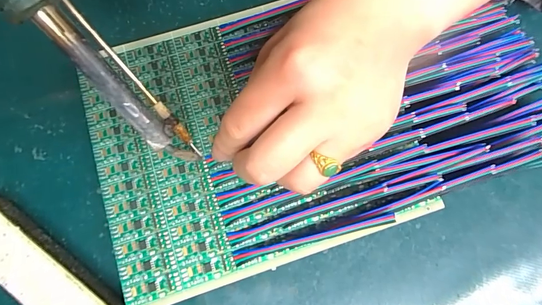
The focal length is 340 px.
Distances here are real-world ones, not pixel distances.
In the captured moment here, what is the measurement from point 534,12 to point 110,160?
1.015 feet

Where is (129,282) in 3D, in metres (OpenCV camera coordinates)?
(-0.081, 0.074, 0.206)

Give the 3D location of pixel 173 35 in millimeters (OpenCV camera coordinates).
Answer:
(-67, -80, 234)

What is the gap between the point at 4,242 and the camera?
208mm

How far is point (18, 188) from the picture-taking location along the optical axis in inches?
9.11

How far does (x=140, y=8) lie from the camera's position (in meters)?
0.25

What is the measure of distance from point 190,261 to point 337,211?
0.302ft

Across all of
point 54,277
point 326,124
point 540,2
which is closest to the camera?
point 326,124

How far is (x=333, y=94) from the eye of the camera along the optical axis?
0.14 m

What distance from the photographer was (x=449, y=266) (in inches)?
8.43

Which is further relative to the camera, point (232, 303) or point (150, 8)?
point (150, 8)

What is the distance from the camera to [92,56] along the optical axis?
16.5cm

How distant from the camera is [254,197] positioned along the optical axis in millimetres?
215

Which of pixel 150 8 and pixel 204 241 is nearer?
pixel 204 241

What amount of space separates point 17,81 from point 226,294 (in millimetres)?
202

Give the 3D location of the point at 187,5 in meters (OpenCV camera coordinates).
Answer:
(-0.061, -0.108, 0.250)

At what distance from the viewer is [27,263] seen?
0.676ft

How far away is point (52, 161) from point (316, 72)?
19.2 cm

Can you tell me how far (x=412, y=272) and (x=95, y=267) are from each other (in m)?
0.20

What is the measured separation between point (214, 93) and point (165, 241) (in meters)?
0.10

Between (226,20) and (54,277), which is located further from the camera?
(226,20)

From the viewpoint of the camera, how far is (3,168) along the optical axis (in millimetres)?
235

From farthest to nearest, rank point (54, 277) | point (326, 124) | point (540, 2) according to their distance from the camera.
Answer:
point (540, 2)
point (54, 277)
point (326, 124)
